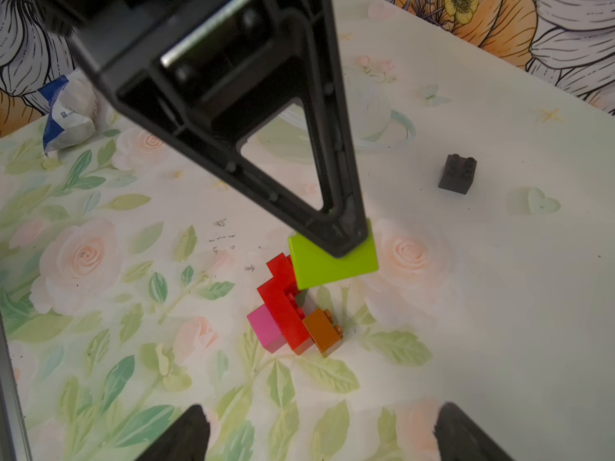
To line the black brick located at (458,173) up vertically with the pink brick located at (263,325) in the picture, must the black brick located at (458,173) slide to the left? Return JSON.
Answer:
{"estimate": "yes"}
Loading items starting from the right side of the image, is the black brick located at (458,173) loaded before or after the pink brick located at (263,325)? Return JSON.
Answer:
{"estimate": "before"}
